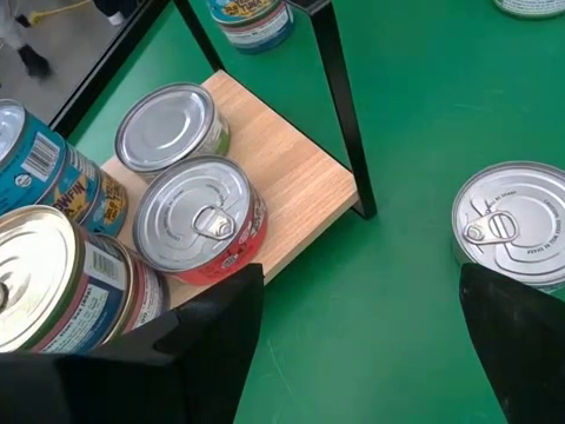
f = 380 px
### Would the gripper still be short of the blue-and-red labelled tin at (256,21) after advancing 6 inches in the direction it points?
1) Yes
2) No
1

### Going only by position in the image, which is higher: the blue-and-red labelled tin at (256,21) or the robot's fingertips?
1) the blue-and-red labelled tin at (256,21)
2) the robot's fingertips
1

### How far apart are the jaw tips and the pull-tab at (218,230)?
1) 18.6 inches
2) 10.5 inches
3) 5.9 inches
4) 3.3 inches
3

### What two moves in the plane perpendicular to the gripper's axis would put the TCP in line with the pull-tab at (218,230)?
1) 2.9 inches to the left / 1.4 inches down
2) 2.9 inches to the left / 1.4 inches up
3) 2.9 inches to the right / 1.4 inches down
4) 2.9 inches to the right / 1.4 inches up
1

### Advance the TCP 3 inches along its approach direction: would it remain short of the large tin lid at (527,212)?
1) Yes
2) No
1

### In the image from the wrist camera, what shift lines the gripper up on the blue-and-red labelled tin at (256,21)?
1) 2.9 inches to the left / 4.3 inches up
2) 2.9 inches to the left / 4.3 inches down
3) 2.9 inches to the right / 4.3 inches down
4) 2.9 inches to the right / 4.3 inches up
1

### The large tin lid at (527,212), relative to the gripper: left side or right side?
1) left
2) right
2

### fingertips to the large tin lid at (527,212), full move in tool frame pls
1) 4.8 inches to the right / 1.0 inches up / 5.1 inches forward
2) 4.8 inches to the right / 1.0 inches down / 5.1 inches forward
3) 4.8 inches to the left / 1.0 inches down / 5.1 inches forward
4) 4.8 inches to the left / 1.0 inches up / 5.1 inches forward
2

